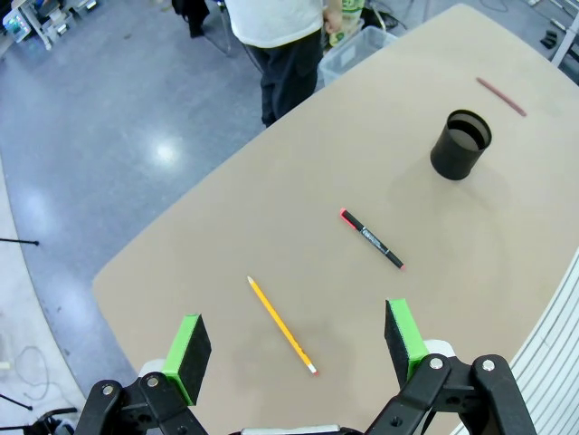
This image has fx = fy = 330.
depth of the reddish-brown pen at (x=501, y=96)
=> 589 millimetres or so.
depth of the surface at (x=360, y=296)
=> 486 millimetres or so.
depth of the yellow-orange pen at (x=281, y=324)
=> 478 millimetres or so.
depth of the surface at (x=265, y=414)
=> 436 millimetres or so.
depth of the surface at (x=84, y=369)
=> 1372 millimetres or so.
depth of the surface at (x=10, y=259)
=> 1643 millimetres or so.
